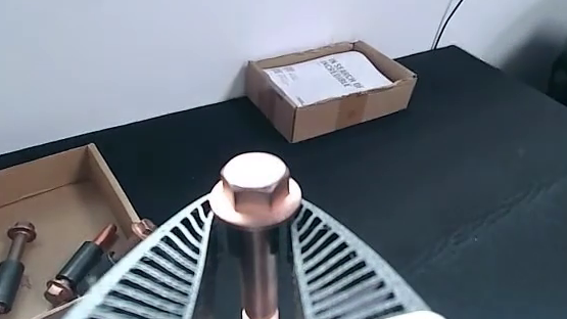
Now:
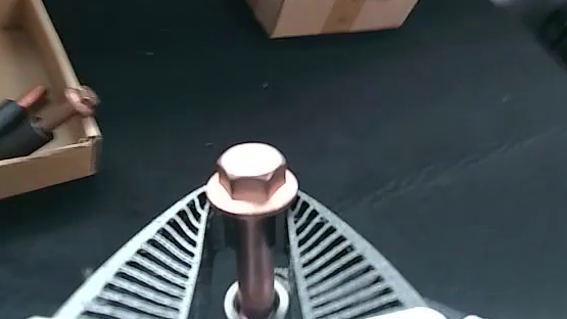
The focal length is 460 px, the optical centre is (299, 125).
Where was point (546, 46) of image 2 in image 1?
[548, 97]
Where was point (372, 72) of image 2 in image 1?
[386, 154]
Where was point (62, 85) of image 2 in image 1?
[128, 221]
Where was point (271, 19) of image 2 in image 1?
[288, 128]
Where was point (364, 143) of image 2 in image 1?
[390, 221]
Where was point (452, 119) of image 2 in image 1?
[469, 183]
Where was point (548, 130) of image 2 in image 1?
[565, 176]
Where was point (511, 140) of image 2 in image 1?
[530, 193]
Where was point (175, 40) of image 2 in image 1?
[211, 162]
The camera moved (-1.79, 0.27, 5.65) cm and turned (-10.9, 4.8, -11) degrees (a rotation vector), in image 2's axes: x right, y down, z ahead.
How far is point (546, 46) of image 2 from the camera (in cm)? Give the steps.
Match in image 1: (548, 97)
Lens distortion: small
With the camera's turn undone = (548, 97) rotated by (10.9, -4.8, 11) degrees = (514, 55)
Disparity in x = 514 − 546 = -32 px
Pixels from centre = 514 − 299 = 215 px
Depth = (focal length × move right − pixels from centre × move ahead) ÷ disparity = (460 × (-1.79) − 215 × 5.65) ÷ (-32) = (-823.4 − 1214.75) ÷ (-32) = -2038.15 ÷ (-32) = 63.7 cm
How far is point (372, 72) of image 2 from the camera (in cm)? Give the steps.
Match in image 1: (386, 154)
Lens distortion: small
With the camera's turn undone = (386, 154) rotated by (10.9, -4.8, 11) degrees = (348, 79)
Disparity in x = 348 − 372 = -24 px
Pixels from centre = 348 − 299 = 49 px
Depth = (focal length × move right − pixels from centre × move ahead) ÷ disparity = (460 × (-1.79) − 49 × 5.65) ÷ (-24) = (-823.4 − 276.85) ÷ (-24) = -1100.25 ÷ (-24) = 45.8 cm
